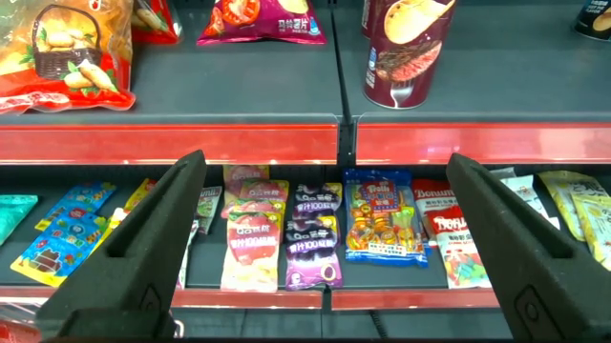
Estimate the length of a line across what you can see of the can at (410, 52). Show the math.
Real size ~ 5.9 cm
Endpoints: (370, 49), (438, 55)
Size in the image = sqrt((438 - 370)**2 + (55 - 49)**2) = 68 px
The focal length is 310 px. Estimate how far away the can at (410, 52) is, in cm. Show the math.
Distance = focal length * real size / size in the image = 310 * 5.9 / 68 = 26.9 cm
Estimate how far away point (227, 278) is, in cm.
61.8
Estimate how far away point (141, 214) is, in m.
0.088
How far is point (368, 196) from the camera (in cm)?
70.3
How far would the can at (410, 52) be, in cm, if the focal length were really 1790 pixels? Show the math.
Distance = focal length * real size / size in the image = 1790 * 5.9 / 68 = 155.3 cm
